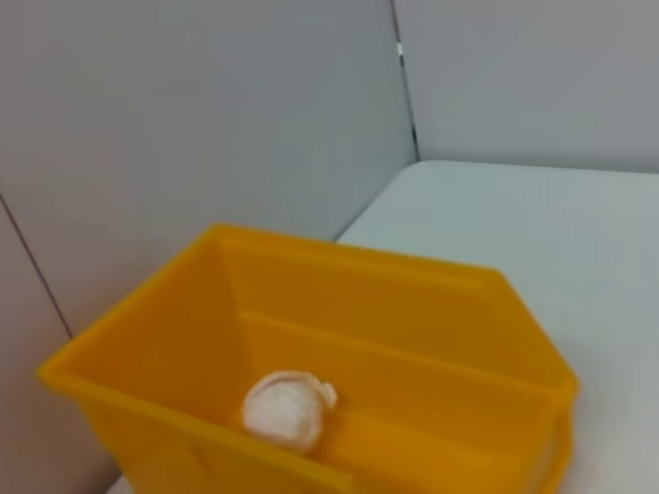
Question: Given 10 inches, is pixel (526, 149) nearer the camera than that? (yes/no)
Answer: no

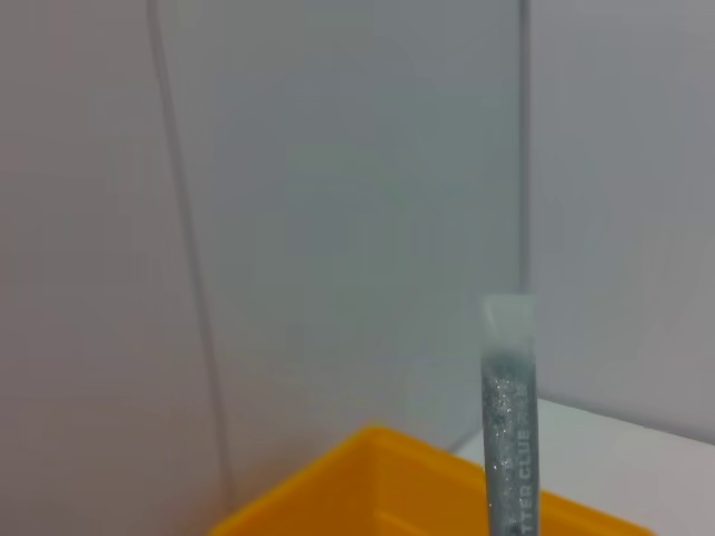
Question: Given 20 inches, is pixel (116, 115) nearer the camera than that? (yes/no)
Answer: yes

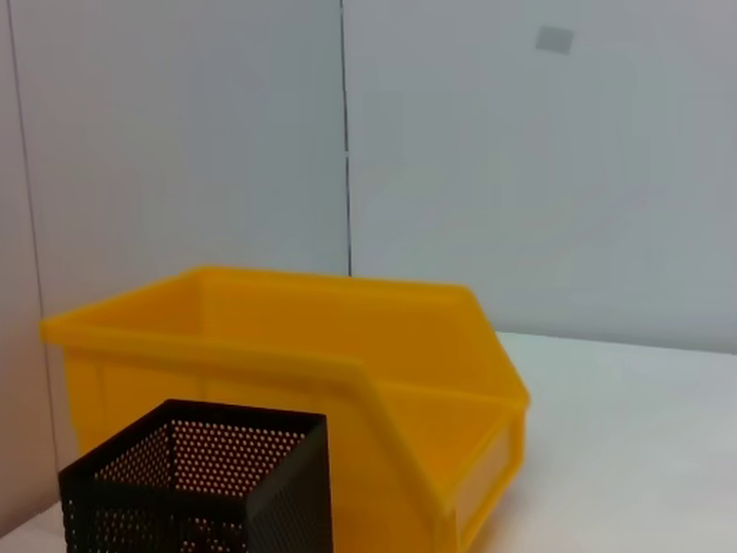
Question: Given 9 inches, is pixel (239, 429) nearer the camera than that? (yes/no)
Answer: no

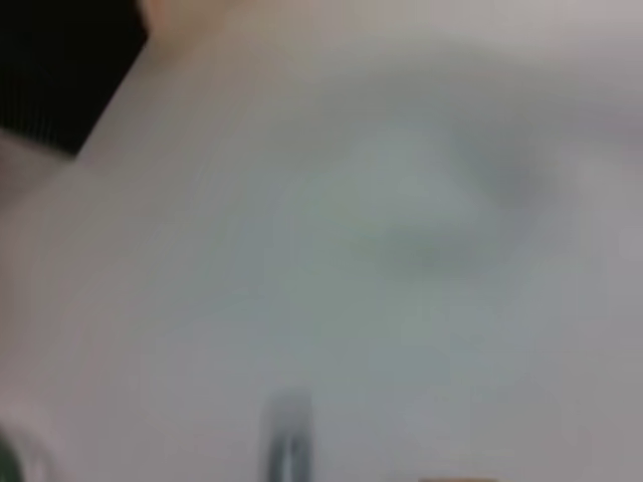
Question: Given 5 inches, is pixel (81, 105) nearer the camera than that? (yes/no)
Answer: no

